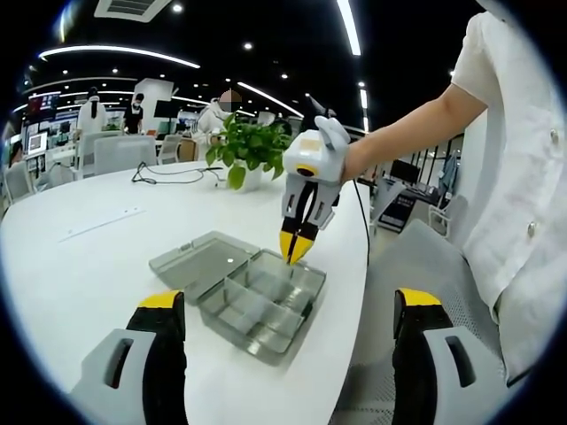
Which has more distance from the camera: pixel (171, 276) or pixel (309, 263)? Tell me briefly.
Pixel (309, 263) lies farther out.
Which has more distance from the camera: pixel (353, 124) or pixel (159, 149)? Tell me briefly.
Pixel (353, 124) lies farther out.
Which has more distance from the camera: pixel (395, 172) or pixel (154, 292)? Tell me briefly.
Pixel (395, 172) lies farther out.
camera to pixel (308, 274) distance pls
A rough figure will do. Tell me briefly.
Pixel (308, 274) sits about 28 centimeters away.
